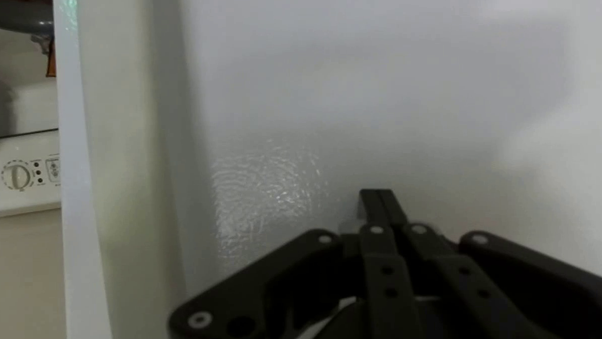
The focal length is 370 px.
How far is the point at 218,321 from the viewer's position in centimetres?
8.5

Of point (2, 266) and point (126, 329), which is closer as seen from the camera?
point (126, 329)

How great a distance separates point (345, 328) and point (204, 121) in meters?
0.131

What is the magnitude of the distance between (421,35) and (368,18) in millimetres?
27

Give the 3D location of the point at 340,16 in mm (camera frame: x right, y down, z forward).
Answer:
(20, -77, 187)

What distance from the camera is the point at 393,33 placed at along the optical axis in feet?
0.602

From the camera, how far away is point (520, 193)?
170mm

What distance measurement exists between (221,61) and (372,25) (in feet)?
0.256

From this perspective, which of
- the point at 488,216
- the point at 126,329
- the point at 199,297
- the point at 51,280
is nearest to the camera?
the point at 199,297

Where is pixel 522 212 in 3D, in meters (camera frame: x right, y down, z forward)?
(0.103, 0.020, 0.169)

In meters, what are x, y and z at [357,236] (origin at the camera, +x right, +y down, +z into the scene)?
(0.019, 0.023, 0.125)

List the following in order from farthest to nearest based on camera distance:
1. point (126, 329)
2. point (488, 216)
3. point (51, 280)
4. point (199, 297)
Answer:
point (51, 280) → point (488, 216) → point (126, 329) → point (199, 297)

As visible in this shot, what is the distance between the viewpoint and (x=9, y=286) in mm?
939

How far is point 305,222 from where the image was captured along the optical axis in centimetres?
17.7

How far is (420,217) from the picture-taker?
171mm

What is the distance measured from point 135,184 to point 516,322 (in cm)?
12.9

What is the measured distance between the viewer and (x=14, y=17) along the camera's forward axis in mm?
555

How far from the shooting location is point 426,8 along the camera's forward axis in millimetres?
183

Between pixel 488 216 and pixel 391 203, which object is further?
pixel 488 216

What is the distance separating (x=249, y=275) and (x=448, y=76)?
13.8cm

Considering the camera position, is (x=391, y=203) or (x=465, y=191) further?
(x=465, y=191)

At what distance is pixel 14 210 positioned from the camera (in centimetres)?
86.6
